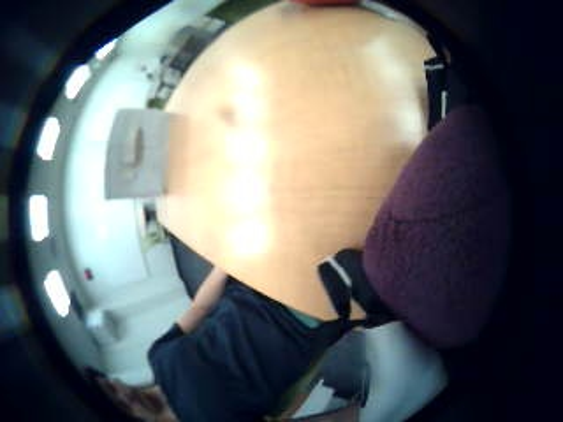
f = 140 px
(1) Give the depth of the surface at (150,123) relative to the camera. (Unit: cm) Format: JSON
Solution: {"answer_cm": 25.4}
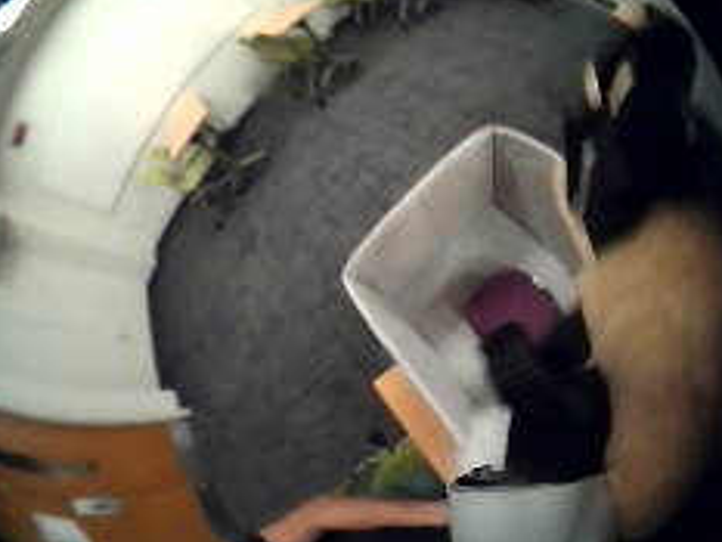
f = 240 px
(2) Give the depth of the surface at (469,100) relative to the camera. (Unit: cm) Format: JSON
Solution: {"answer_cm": 126.4}
